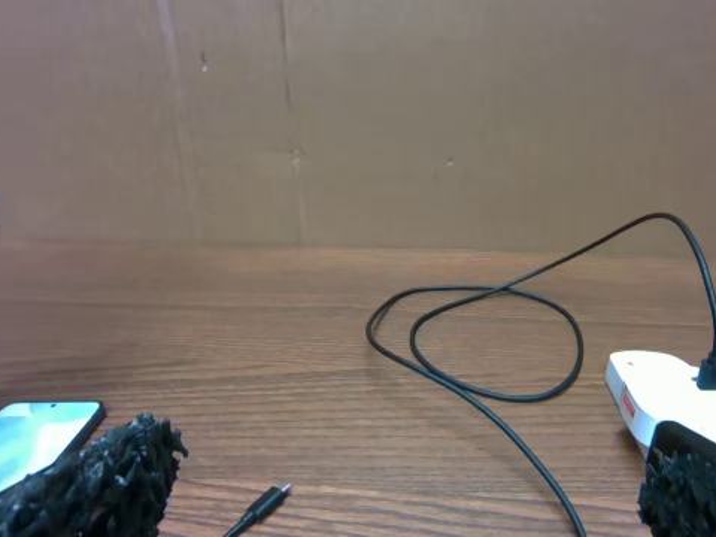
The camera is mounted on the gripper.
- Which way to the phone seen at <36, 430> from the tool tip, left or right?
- Left.
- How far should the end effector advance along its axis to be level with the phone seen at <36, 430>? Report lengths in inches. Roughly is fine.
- 7 in.
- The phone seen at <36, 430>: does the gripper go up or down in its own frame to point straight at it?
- Down.
